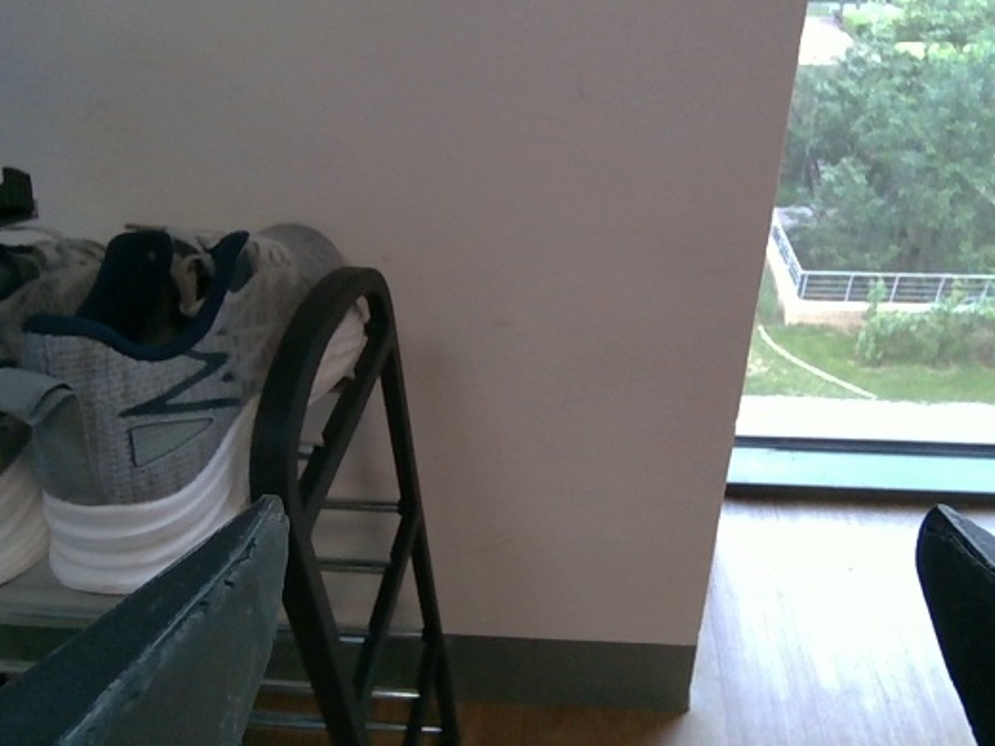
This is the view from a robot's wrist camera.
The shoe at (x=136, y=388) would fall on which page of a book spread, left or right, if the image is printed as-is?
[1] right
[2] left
2
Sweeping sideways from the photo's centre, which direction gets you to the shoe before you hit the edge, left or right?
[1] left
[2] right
1
